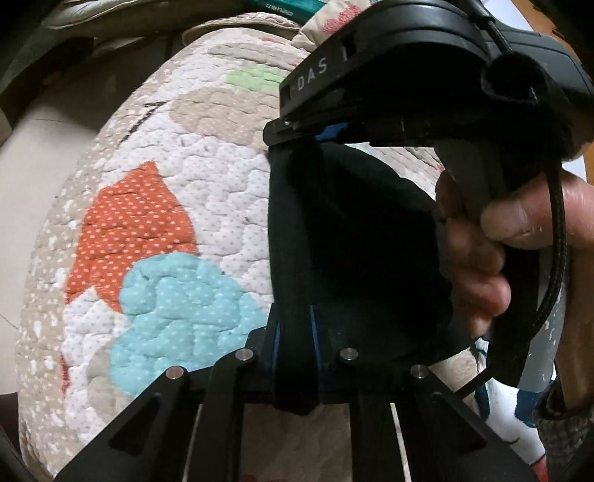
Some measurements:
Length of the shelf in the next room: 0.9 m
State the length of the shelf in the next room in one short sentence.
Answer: The shelf in the next room is 0.9 m long.
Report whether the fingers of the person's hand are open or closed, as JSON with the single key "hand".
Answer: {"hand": "closed"}
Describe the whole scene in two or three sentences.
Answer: A piece of black cloth is held between the dark jaws at the bottom of the view and a black and grey device marked "DAS", which a person's hand is gripping on the right. Beneath them is a quilted fabric surface with orange, light blue, beige and green patches on a pale background. A light-coloured floor shows on the left.
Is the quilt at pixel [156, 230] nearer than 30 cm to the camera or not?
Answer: Yes
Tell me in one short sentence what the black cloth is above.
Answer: The black cloth is above a quilted, patterned fabric surface.
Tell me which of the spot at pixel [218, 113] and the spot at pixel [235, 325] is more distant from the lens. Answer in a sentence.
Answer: Of the spot at pixel [218, 113] and the spot at pixel [235, 325], the one sitting further away is the spot at pixel [218, 113].
